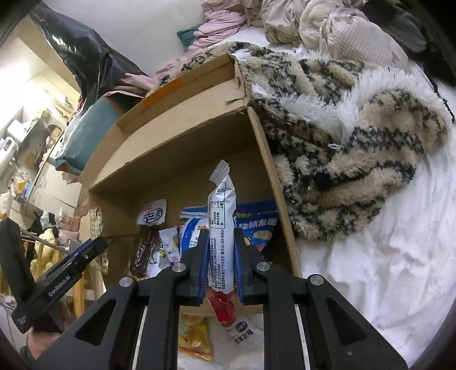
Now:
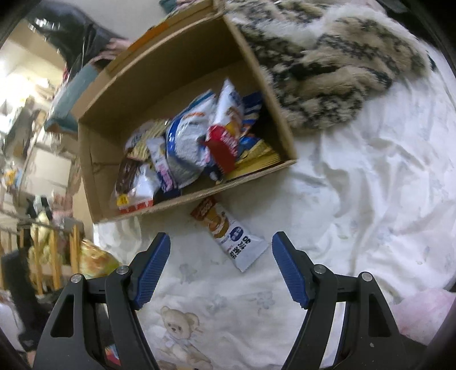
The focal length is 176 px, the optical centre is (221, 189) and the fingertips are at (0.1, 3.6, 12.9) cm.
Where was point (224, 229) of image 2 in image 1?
[231, 322]
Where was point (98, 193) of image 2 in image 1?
[110, 265]
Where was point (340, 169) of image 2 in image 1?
[343, 281]
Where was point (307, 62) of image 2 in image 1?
[334, 173]
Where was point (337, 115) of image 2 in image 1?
[353, 227]
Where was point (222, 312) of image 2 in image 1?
out of view
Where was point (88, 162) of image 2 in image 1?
[101, 235]
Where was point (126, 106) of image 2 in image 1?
[138, 182]
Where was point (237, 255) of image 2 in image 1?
[241, 342]
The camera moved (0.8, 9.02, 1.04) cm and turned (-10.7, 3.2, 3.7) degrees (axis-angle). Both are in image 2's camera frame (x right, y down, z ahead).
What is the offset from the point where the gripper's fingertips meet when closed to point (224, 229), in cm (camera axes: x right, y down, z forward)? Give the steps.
In image 1: (231, 322)
Lens distortion: too large to triangulate
Depth ≈ 20.5 cm
Right of the camera = (x − centre x) × depth / focal length = (224 − 221) × 20.5 / 176 = 0.3 cm
Down from the camera = (y − centre y) × depth / focal length = (229 − 189) × 20.5 / 176 = 4.7 cm
Offset = (right, down, depth) − fingertips = (0.3, 4.7, 20.5) − (0.1, 3.6, 12.9) = (0.2, 1.1, 7.6) cm
Would the fingertips close on that exact spot? no
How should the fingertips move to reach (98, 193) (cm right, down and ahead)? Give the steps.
In image 1: (110, 265)
Lens distortion: too large to triangulate
Depth ≈ 23.3 cm
Right of the camera ≈ -19.8 cm
Down from the camera ≈ 0.7 cm
Offset = (right, down, depth) − fingertips = (-19.8, 0.7, 23.3) − (0.1, 3.6, 12.9) = (-19.9, -2.9, 10.4) cm
Would the fingertips close on that exact spot? no
